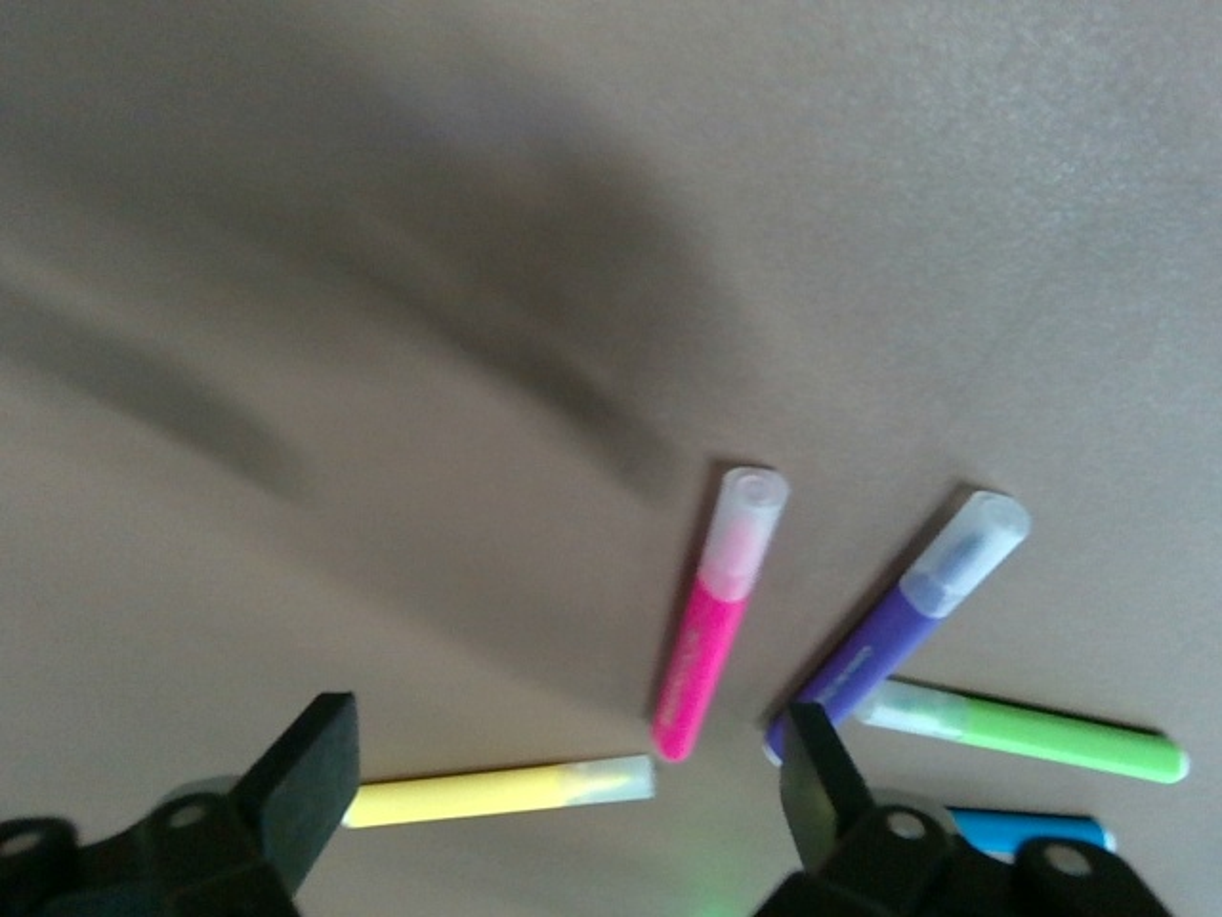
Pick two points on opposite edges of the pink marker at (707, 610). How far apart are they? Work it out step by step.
Real size ~ 1.4 cm
Opposite edges: (690, 604), (738, 622)
Size in pixels = sqrt((738 - 690)**2 + (622 - 604)**2) = 51 px
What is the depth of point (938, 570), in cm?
19.0
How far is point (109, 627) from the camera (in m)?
0.228
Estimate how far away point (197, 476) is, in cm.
18.3
